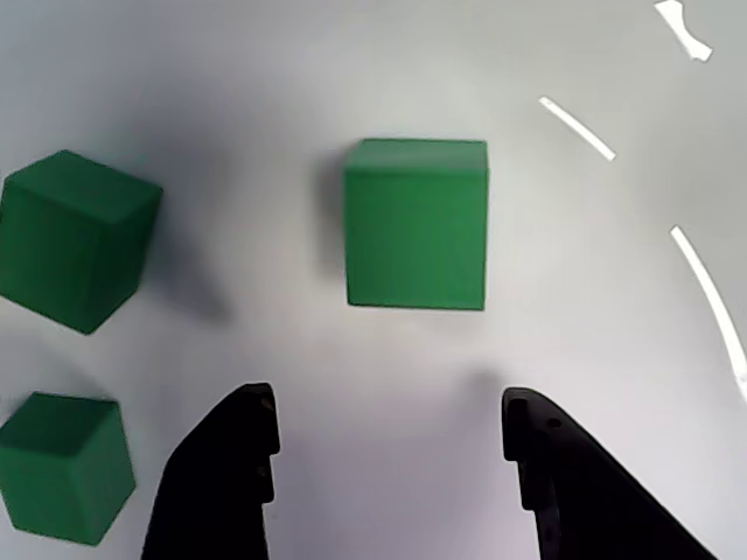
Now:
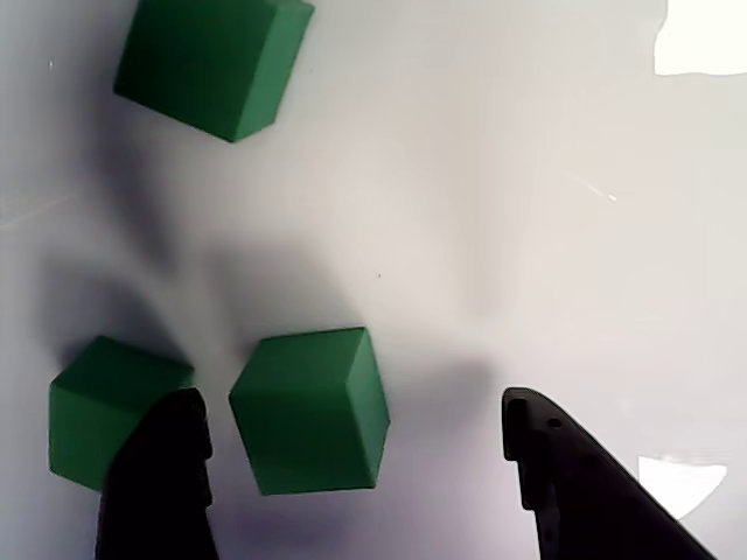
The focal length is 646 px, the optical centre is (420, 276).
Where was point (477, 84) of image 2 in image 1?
hidden
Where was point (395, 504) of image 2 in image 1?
out of view
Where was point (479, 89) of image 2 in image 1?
hidden
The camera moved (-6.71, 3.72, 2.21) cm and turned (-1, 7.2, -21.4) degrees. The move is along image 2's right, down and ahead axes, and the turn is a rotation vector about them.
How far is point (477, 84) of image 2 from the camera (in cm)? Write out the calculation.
Same point in image 1: hidden, so can't triangulate
Estimated depth: about 10.0 cm
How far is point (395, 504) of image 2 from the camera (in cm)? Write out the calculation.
Same point in image 1: out of view, so can't triangulate
Estimated depth: about 12.9 cm
